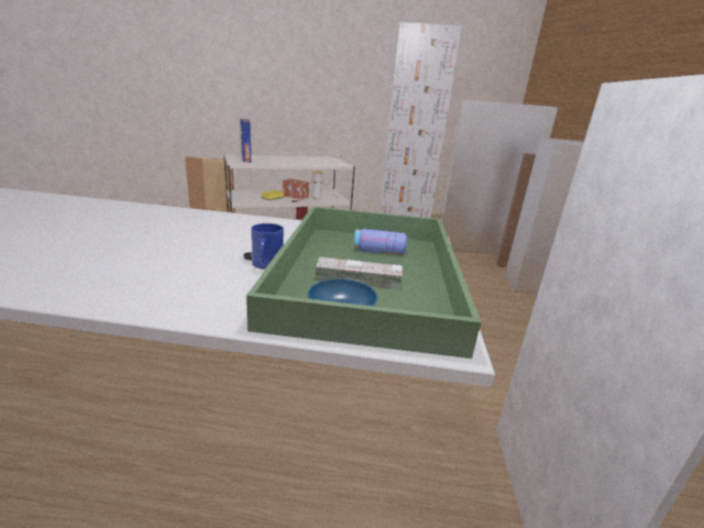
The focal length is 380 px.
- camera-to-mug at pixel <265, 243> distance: 89.8 cm.
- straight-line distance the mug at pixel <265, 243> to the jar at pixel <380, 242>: 31.1 cm.
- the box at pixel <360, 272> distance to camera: 86.1 cm.
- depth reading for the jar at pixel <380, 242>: 103.4 cm.
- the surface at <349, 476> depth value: 132.4 cm.
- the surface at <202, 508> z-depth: 118.8 cm.
